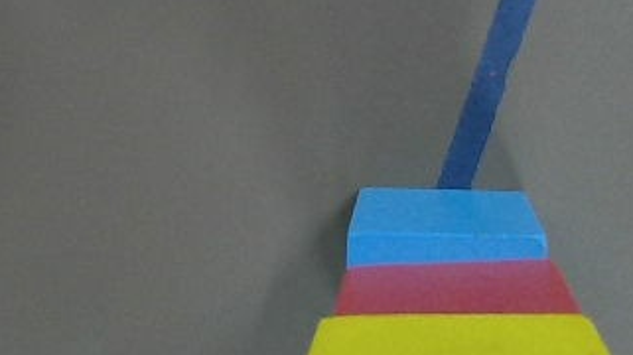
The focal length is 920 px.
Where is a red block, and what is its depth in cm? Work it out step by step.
Position in the image: (531, 286)
Edges: (341, 288), (566, 285)
Apparent size = sqrt((566 - 341)^2 + (288 - 285)^2) = 225 px
Actual size: about 5.0 cm
Depth = focal length * actual size / apparent size = 920 * 5.0 / 225 = 20.4 cm
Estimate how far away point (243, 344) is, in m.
0.28
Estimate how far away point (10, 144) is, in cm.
27.4
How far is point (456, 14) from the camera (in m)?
0.27
